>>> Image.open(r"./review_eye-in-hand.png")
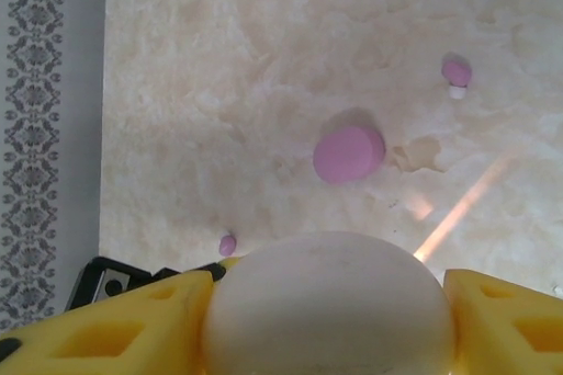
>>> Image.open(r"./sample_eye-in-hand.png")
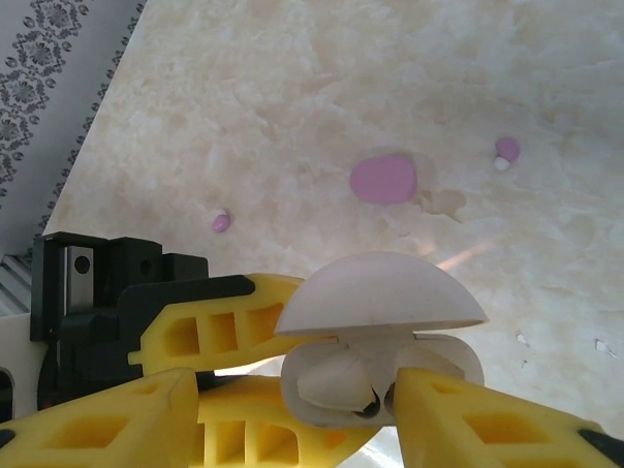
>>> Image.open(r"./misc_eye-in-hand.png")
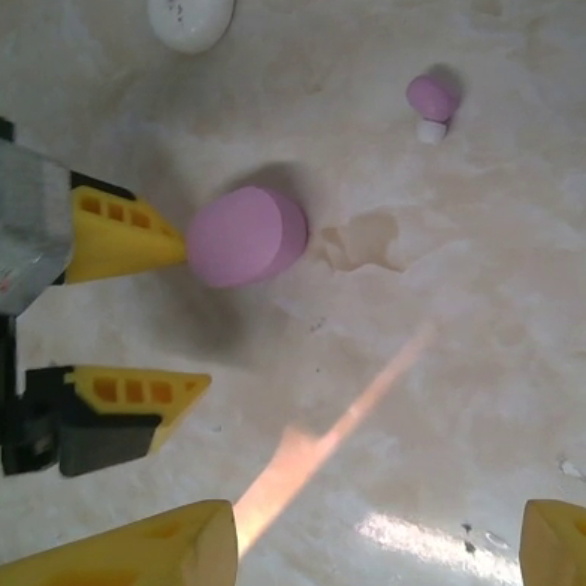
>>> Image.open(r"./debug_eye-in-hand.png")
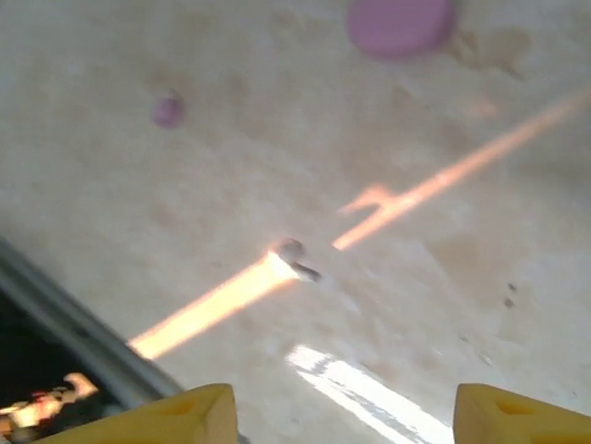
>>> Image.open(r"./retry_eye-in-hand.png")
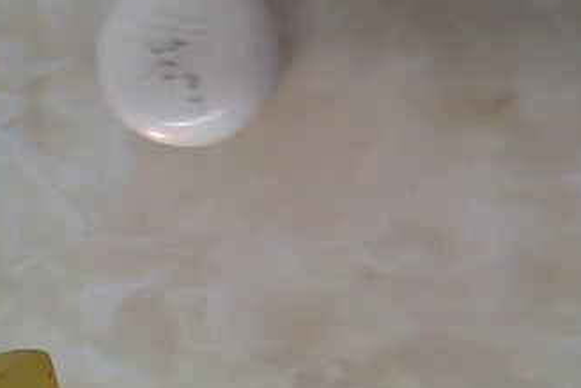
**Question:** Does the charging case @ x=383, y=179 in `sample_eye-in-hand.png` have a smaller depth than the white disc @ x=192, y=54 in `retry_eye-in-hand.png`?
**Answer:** no

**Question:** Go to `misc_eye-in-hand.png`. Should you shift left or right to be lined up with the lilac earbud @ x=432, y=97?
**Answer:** right

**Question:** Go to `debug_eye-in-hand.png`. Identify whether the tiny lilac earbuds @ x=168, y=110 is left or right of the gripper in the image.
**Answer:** left

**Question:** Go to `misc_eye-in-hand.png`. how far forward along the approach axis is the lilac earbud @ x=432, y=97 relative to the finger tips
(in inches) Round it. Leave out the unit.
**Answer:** 7

